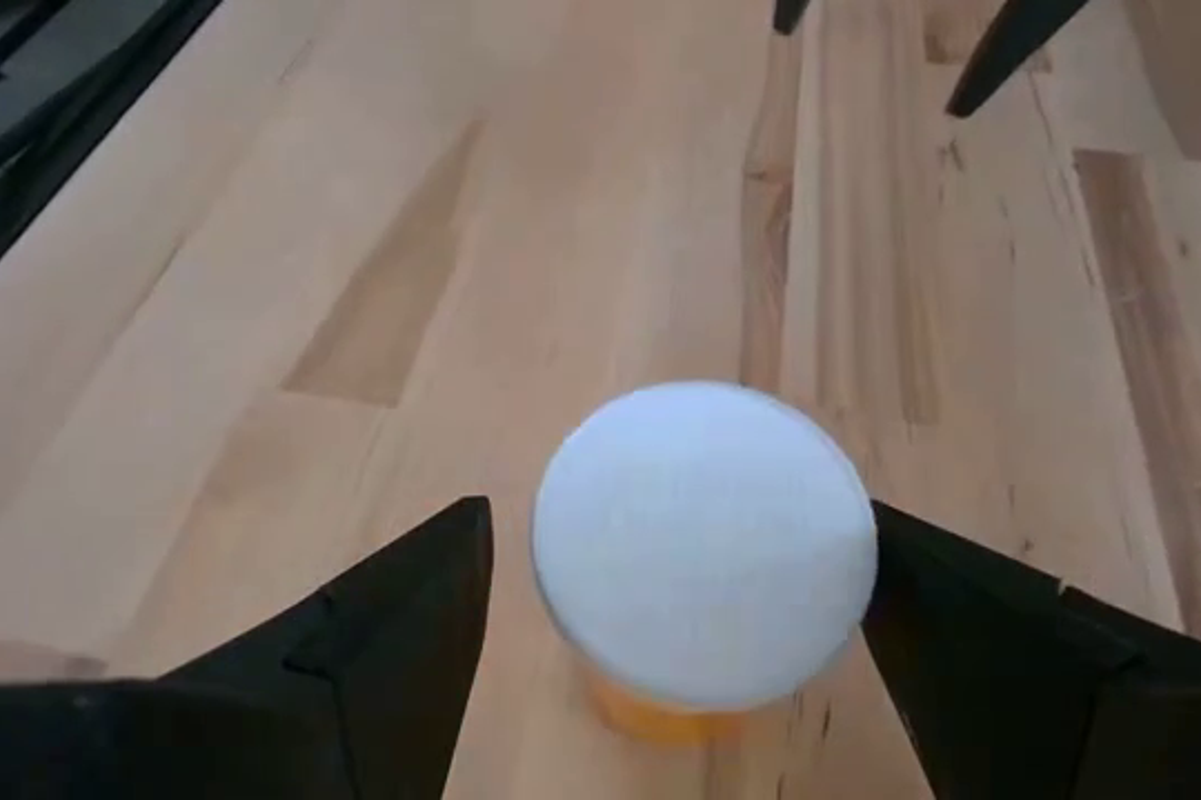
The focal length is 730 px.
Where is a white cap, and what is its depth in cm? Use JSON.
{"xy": [703, 521], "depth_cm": 9.5}
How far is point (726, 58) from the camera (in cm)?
26.2
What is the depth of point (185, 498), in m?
0.169
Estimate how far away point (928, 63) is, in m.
0.259
